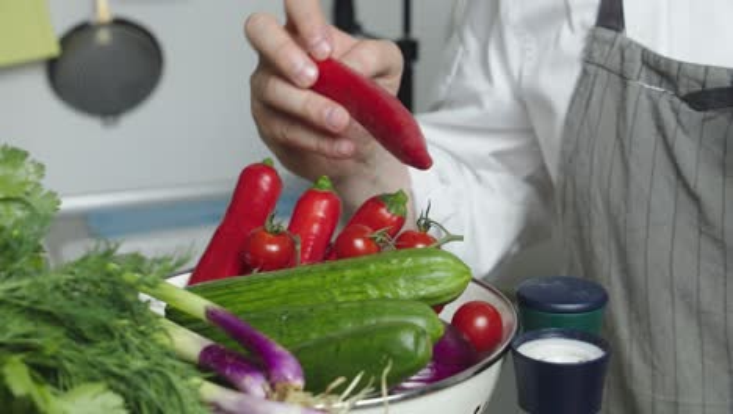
Query: Report the point-to-point distance between the blue jar lid at (561, 295) and the green cucumber in bowl at (346, 283). [cm]
Result: 16.6cm
Query: Find the true width of the cherry tomato at (480, 325). [cm]
Result: 3.2cm
Query: how big is the blue jar lid at (561, 295) lengthwise
[cm]
Result: 5.7cm
Query: What width must the gripper clear to close on the tomato on the vine at (270, 248), in cm?
Result: 3.3cm
Query: please estimate depth for the blue jar lid at (561, 295)
[cm]
Result: 104.5cm
Query: Would you say the green cucumber in bowl at (346, 283) or the red chili pepper at (240, 221) is farther from the camera?
Result: The red chili pepper
Query: how long is the thing, the green cucumber in bowl at (346, 283)
[cm]
Result: 16.2cm
